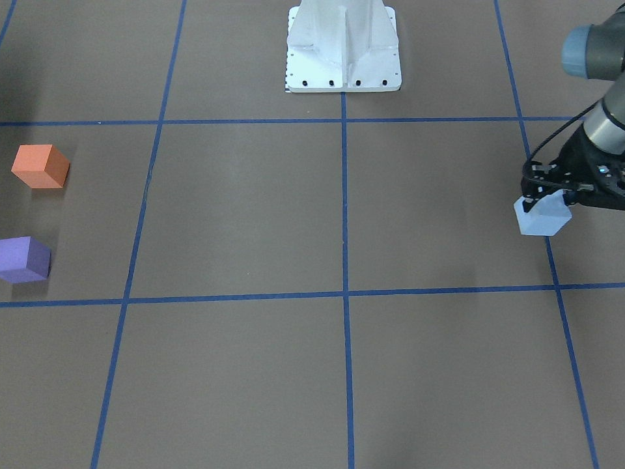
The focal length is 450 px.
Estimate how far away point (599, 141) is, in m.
0.58
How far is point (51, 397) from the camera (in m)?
0.74
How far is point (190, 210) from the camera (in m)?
0.89
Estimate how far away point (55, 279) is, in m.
0.82
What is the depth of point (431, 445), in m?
0.73
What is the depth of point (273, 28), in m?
1.10
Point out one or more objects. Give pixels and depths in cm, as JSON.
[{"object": "orange foam block", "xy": [40, 165], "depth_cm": 84.2}, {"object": "purple foam block", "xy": [23, 259], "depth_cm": 76.8}]
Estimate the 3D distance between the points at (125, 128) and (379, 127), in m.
0.55
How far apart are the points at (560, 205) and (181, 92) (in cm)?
82.8
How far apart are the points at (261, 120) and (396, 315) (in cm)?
51.9
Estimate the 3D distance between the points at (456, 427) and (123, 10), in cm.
120.5
